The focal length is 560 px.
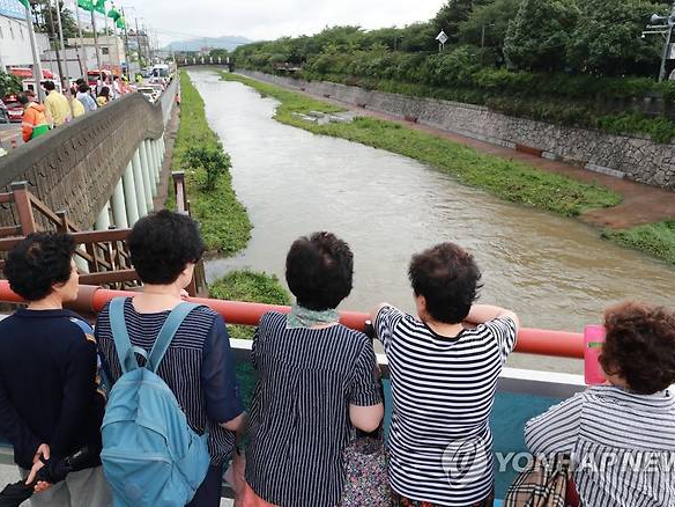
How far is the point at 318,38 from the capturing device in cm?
6282

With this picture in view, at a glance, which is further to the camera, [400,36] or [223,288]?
[400,36]

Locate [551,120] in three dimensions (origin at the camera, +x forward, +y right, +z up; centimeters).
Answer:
(2039, 778, 480)

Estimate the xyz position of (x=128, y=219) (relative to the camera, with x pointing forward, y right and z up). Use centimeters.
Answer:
(1438, -533, 87)

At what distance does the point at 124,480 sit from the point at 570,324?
8.75 metres

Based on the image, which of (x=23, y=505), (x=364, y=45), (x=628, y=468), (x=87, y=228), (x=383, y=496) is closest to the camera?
(x=628, y=468)

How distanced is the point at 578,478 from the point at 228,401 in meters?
0.99

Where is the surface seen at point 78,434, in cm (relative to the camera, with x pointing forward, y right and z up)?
(181, -84, -58)

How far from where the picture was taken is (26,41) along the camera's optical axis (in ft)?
90.1

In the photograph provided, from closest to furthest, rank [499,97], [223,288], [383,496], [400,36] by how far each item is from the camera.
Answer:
[383,496] → [223,288] → [499,97] → [400,36]

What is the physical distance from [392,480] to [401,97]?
1318 inches

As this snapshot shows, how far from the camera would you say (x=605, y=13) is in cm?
1700

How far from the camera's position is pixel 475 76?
1007 inches

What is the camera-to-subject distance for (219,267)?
11.3 metres

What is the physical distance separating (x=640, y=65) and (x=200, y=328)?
20.2m

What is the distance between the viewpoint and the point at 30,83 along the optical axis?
26.8m

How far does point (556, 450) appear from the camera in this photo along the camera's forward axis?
1511 millimetres

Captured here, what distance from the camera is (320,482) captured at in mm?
1651

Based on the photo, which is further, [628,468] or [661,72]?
[661,72]

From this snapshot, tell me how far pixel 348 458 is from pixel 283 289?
27.4ft

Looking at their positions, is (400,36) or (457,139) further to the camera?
(400,36)

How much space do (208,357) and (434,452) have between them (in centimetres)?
69

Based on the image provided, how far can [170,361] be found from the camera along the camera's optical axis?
1568 mm
